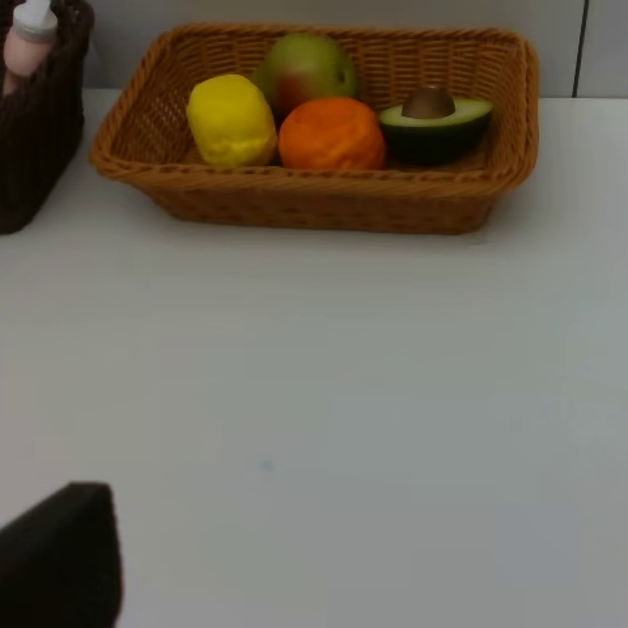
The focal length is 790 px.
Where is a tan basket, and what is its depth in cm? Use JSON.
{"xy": [141, 149], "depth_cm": 56.8}
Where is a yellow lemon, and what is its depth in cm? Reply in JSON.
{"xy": [229, 111], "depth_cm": 54.7}
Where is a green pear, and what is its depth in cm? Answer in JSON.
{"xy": [304, 68], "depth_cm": 56.7}
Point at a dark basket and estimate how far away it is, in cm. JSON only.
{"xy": [37, 123], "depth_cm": 55.0}
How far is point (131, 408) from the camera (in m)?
0.470
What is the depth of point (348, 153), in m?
0.531
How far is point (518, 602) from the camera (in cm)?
38.2
